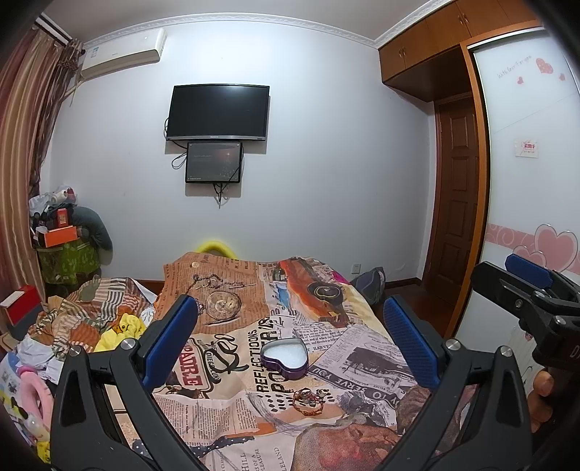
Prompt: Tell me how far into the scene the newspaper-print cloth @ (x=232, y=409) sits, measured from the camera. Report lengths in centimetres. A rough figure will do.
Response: 27 cm

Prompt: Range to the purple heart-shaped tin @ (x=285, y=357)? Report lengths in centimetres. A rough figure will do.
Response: 41 cm

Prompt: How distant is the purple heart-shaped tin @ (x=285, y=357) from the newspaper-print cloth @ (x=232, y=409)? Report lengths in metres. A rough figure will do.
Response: 0.17 m

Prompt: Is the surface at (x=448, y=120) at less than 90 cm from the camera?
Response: no

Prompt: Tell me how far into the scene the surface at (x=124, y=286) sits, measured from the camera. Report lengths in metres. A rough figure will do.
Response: 0.89 m

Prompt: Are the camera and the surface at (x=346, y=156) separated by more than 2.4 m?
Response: no

